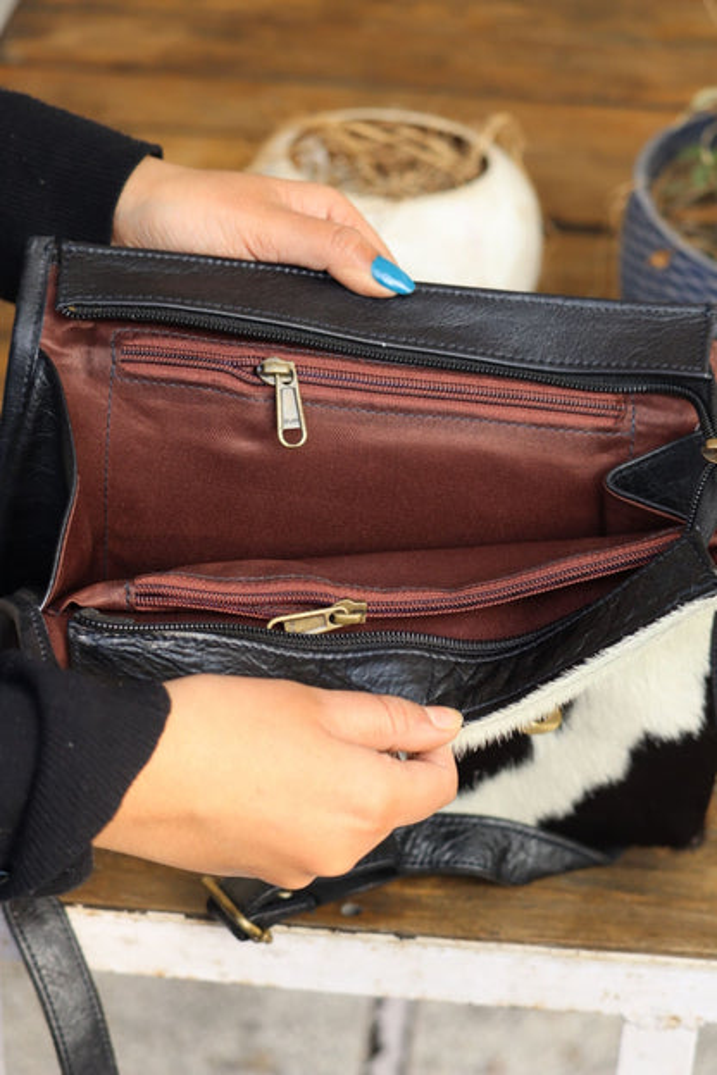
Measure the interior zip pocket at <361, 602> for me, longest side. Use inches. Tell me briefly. Maybe 8.7 in.
